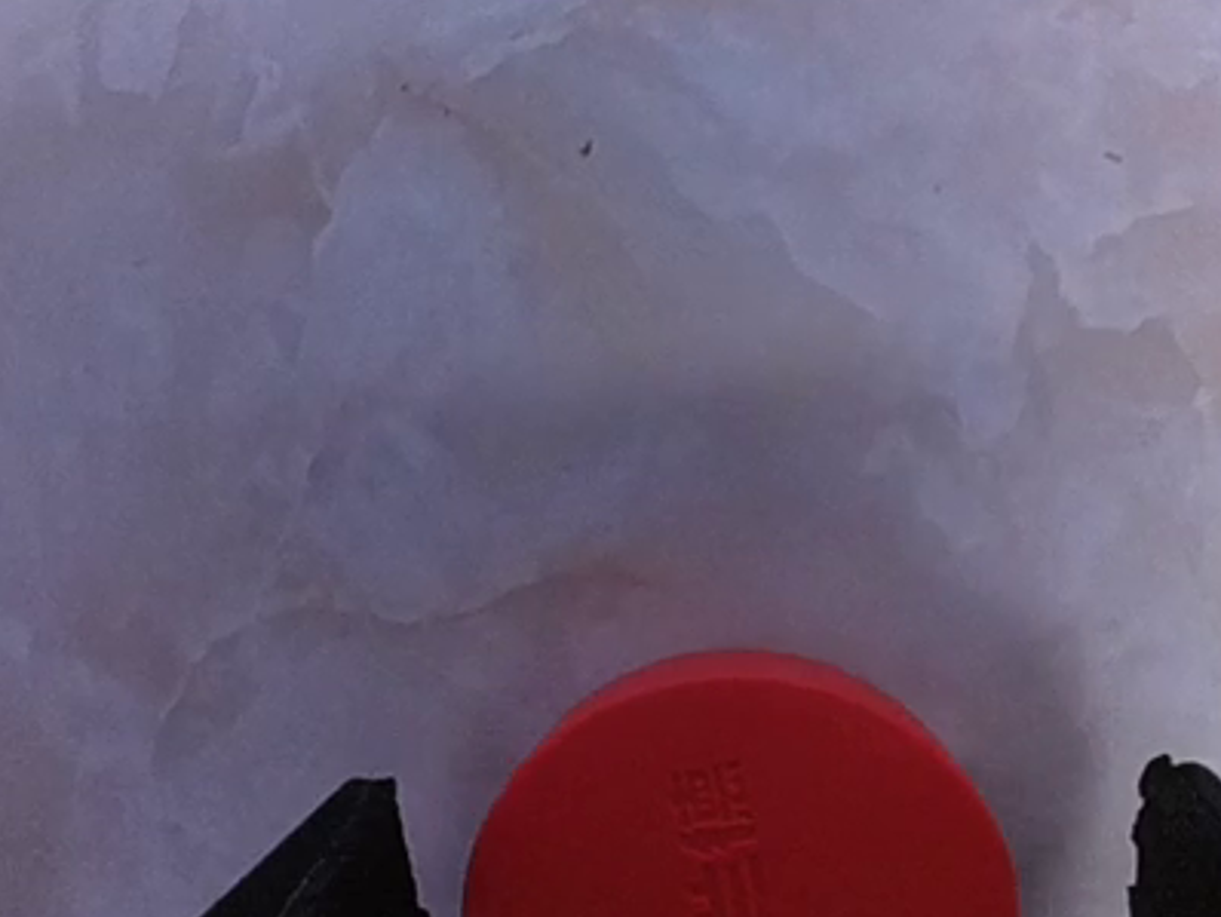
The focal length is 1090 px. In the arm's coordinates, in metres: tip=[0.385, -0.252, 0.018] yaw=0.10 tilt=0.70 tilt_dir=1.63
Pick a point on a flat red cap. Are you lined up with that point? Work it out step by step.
Flat red cap: pixel (743, 851)
Going straight down, the gripper lands at: (775, 835)
Error right in the picture ≈ -0.003 m
Error up in the picture ≈ 0.000 m
Picture right, in the arm's axes = (cos(yaw), sin(yaw)) = (cos(0.10), sin(0.10)) = (0.995, 0.100)
Picture up, in the arm's axes = (-sin(yaw), cos(yaw)) = (-0.100, 0.995)
Move = error right × picture right + error up × picture up = -0.003 × (0.995, 0.100) + 0.000 × (-0.100, 0.995) = (-0.003, 0.000) m
Goal = tip + move = (0.385, -0.252) + (-0.003, 0.000) = (0.382, -0.252) m
Distance to move = √((-0.003)² + 0.000²) = 0.003 m
Lined up (within 0.02 m)? 0.003 < 0.02, so yes
